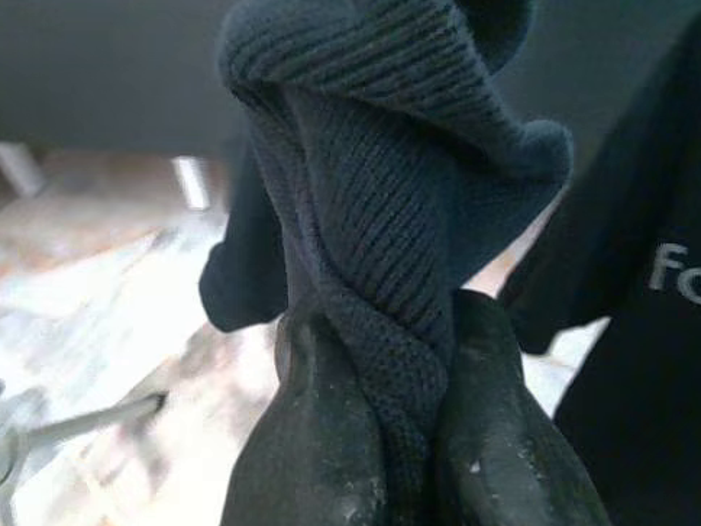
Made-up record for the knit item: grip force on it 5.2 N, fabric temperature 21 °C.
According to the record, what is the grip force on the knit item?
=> 5.2 N
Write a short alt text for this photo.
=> A dark ribbed knit fabric item is pinched between two black gripper fingers, with a bright, blurry floor behind it.
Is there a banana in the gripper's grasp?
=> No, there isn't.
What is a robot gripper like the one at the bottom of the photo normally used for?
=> It is used to grasp, hold and move objects.
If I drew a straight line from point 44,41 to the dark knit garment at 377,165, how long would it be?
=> 965 millimeters
